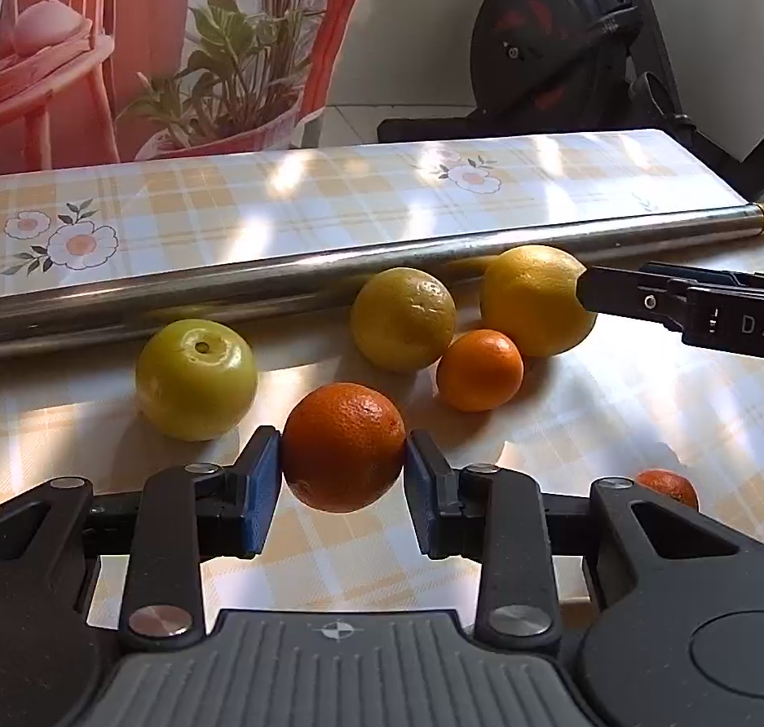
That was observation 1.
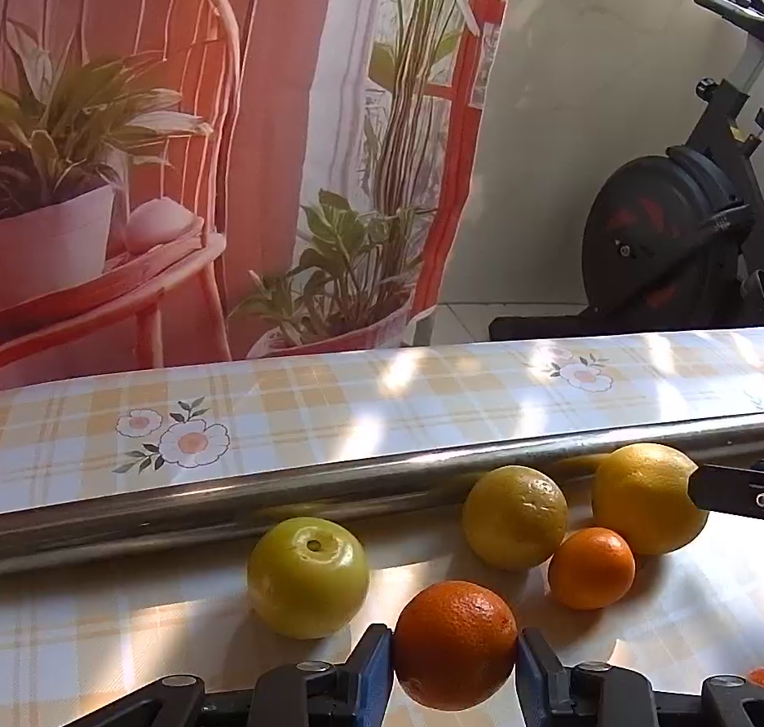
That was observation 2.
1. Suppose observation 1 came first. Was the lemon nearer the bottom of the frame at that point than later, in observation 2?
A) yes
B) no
B)
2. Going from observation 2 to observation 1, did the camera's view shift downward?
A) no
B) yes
B)
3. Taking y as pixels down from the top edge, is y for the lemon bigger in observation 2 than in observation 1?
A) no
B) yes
B)
